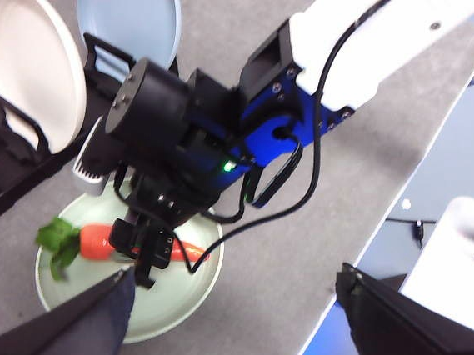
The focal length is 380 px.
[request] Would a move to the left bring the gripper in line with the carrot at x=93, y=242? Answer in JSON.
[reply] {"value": true}
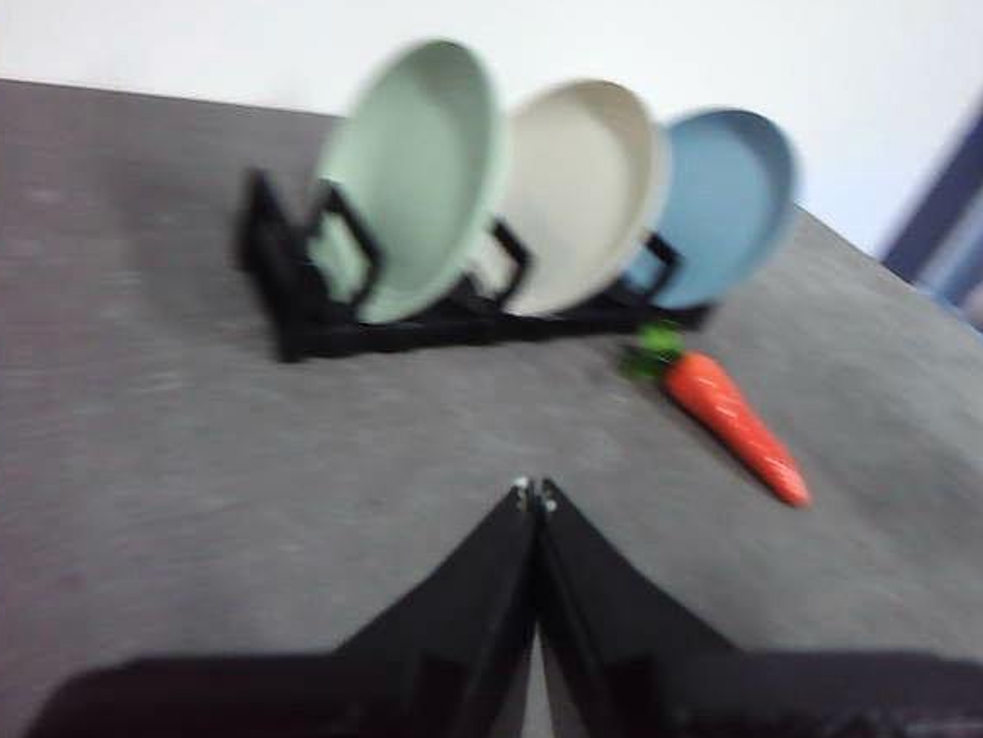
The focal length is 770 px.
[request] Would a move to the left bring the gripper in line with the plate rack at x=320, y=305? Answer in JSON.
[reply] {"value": true}
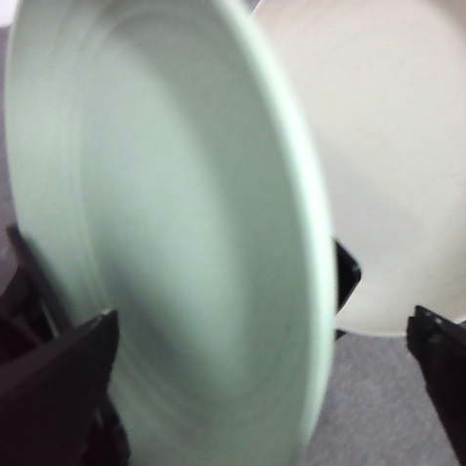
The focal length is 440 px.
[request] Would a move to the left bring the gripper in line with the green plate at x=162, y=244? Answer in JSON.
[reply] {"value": true}
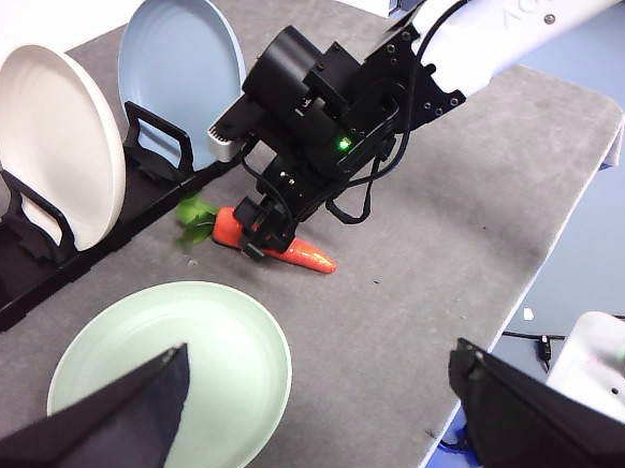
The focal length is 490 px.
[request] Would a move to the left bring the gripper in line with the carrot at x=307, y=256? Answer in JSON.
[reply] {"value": true}
